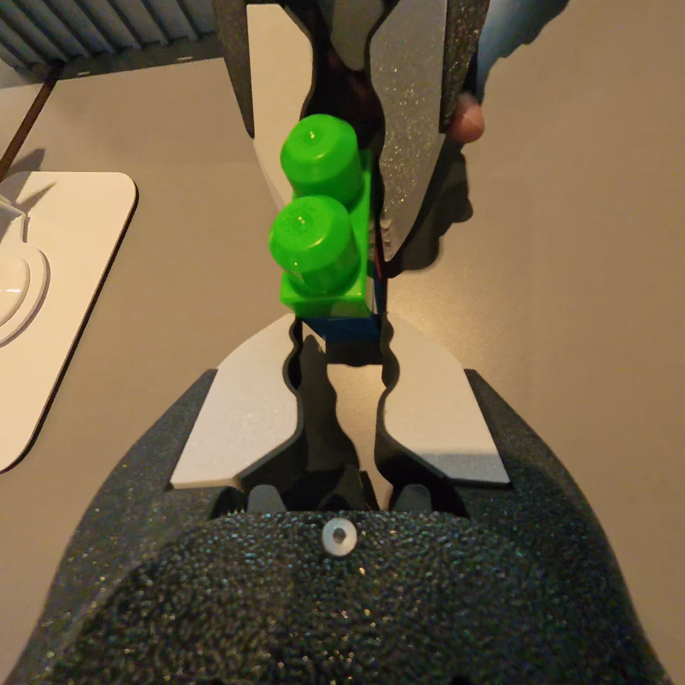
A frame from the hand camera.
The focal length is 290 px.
Under 120mm from the camera, the spot at [442, 454]? Reply YES or NO.
Answer: YES.
Camera-to-spot at [517, 358] range, in millimeters?
Answer: 134mm.
Quick one: depth of the spot at [422, 351], in millimeters?
Answer: 108mm.
Compare the depth of the spot at [280, 115] and the spot at [29, 474]; which is closer to the camera?
Answer: The spot at [280, 115].
